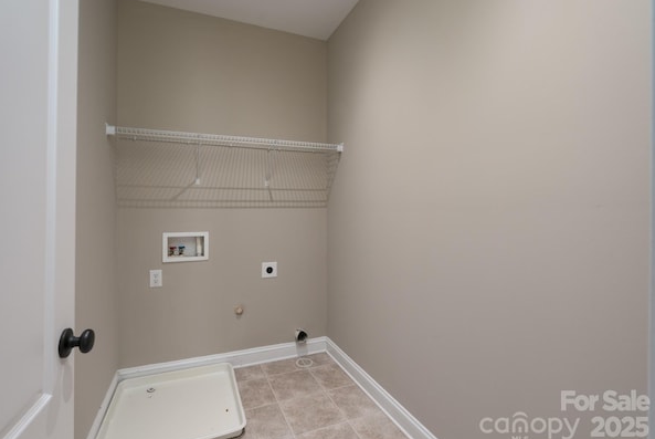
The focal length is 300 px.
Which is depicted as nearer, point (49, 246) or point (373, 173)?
point (49, 246)

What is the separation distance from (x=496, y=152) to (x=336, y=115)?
1531 millimetres

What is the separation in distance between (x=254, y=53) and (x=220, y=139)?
2.60ft

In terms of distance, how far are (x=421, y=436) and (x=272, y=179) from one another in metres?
1.95

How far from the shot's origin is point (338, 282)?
8.09 feet

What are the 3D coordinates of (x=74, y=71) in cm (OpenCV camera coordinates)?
(-67, -39, 78)

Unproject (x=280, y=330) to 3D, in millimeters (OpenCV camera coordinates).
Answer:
(-403, 929, 2517)

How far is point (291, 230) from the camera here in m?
2.54

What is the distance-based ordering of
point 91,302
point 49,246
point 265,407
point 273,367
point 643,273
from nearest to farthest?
point 49,246 → point 643,273 → point 91,302 → point 265,407 → point 273,367

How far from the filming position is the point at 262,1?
83.8 inches

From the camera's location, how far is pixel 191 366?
2215 millimetres

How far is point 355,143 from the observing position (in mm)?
2207

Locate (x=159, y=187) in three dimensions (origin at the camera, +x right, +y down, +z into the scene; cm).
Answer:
(-122, -23, 214)

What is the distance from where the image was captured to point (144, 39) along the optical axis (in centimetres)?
210

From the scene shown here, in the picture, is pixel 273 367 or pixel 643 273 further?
pixel 273 367

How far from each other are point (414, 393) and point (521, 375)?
689mm

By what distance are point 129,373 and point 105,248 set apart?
97 centimetres

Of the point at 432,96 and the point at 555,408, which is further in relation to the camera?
the point at 432,96

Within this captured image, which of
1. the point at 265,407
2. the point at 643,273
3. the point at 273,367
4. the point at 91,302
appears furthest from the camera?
the point at 273,367

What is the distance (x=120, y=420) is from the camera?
1.72m

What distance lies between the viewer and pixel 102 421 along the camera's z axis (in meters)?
1.64

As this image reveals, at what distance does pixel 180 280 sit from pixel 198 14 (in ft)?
6.54

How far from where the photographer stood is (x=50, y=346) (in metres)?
0.66
